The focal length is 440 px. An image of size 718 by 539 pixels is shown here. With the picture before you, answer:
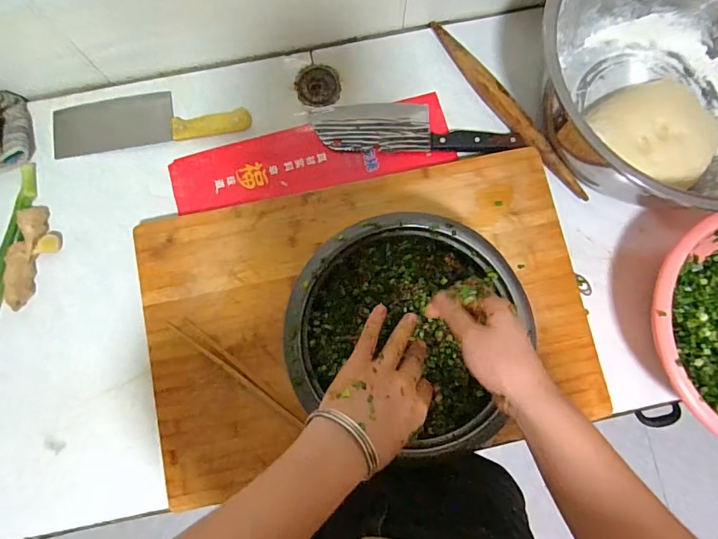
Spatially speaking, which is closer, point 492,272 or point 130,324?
point 492,272

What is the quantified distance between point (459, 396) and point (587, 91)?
499 millimetres

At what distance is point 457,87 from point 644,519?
1.858 ft

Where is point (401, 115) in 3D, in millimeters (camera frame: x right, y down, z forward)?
(62, -224, 638)

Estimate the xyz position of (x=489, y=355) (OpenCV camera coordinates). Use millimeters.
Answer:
(100, 66, 336)

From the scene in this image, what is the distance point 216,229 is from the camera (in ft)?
1.93

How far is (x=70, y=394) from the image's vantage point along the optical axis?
23.34 inches

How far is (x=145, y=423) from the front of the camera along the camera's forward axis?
1.907 feet

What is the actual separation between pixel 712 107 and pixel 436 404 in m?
0.61

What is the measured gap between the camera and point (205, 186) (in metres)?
0.63

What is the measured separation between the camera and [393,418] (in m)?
0.33

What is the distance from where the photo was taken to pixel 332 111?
0.65 metres

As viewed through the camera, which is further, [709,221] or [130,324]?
[130,324]

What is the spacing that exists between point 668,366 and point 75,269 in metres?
0.77

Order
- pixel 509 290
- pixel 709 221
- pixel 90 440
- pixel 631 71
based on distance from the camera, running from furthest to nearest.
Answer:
1. pixel 631 71
2. pixel 90 440
3. pixel 709 221
4. pixel 509 290

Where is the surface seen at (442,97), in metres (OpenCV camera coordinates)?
(0.124, -0.255, 0.649)

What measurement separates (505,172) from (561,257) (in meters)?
0.14

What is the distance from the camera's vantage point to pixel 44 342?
59.6 centimetres

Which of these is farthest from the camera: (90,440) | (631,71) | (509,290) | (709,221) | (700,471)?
(700,471)

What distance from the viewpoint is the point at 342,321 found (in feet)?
1.61

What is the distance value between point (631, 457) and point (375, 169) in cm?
120.5

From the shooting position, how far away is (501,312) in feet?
1.15

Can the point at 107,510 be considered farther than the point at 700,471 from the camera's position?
No
